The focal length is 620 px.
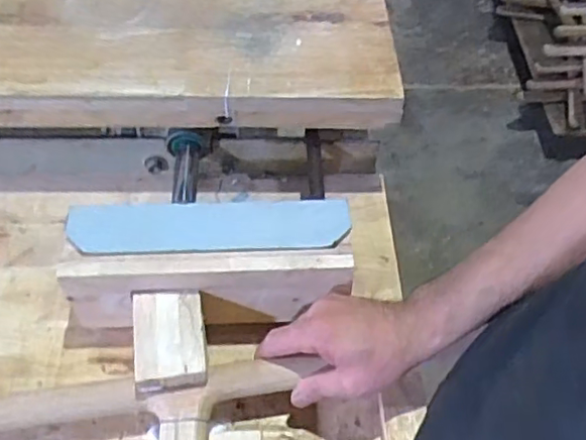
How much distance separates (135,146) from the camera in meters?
0.700

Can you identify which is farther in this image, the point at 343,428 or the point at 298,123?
the point at 298,123

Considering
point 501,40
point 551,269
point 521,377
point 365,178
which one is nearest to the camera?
point 521,377

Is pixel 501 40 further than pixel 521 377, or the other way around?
pixel 501 40

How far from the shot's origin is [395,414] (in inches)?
21.79

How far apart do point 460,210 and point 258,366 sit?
1286mm

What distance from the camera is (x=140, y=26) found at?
67.8cm

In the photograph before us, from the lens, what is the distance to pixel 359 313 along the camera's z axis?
50.3 centimetres

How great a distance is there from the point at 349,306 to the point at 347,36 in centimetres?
31.6

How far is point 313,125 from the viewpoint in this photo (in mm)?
649

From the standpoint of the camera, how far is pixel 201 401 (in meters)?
0.514

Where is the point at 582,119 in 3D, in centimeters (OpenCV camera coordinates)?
(76.5, -26.5, 163.2)

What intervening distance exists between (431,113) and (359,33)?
1243 millimetres

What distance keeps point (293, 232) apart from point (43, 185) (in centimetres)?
35.7

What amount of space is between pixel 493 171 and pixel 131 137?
4.354ft

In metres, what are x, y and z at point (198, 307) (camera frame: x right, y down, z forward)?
(-0.083, 0.077, 0.542)

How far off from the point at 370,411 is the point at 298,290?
0.429ft

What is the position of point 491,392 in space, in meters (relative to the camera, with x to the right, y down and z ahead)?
(0.105, 0.091, 0.326)

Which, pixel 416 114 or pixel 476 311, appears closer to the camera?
pixel 476 311

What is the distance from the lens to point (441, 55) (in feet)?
6.695

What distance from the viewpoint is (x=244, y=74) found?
0.633 m

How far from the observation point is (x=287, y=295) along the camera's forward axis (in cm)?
56.4

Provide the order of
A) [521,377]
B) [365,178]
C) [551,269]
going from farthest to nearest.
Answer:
1. [365,178]
2. [551,269]
3. [521,377]
